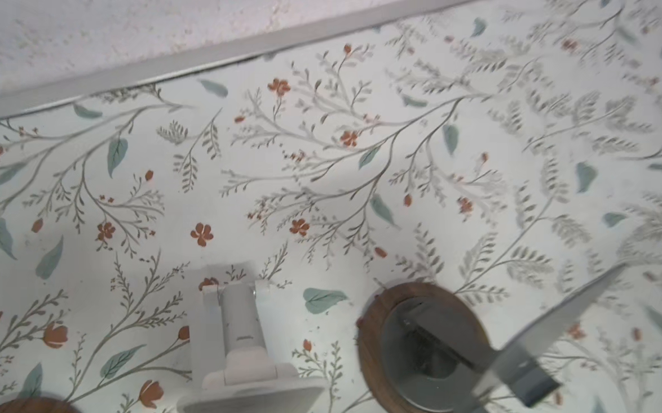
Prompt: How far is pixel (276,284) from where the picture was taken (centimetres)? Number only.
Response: 27

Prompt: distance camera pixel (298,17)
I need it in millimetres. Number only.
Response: 396

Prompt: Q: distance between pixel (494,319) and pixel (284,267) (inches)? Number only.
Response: 6

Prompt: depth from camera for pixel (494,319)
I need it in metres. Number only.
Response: 0.30

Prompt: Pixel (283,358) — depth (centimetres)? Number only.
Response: 25

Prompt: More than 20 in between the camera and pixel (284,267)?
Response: no

